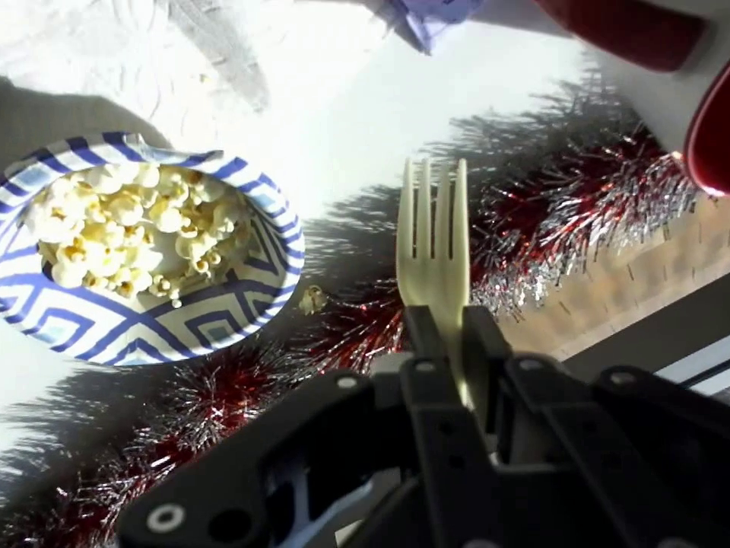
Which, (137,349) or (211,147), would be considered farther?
(137,349)

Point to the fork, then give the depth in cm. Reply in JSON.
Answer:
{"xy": [433, 275], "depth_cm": 18.0}

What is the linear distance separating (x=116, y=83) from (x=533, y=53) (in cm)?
19.7

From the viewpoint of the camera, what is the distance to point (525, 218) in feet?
1.12

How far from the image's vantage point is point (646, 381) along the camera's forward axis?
12.0cm

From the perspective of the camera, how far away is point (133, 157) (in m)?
0.22

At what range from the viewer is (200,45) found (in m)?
0.23

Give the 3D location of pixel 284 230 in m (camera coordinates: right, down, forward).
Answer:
(-0.039, -0.021, 0.269)

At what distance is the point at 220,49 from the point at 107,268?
5.06 inches

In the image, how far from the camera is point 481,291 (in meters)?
0.36

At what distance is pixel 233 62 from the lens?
9.46 inches

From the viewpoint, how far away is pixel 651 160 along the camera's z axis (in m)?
0.34

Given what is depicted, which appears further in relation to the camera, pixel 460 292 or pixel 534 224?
pixel 534 224

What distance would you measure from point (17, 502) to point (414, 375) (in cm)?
47.9

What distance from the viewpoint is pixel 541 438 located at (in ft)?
0.34

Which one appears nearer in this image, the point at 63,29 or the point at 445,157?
the point at 63,29

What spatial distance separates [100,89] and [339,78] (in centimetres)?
10.4

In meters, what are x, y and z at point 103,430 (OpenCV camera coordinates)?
(-0.197, 0.117, 0.412)
